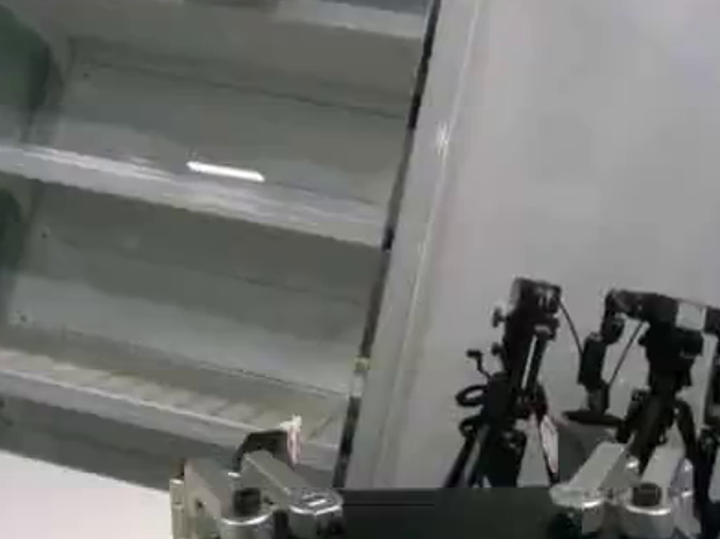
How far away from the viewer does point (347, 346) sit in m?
1.33 meters
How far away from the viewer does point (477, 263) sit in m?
1.47 meters
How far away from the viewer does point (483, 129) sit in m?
1.50 meters
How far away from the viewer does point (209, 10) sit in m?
1.08 meters
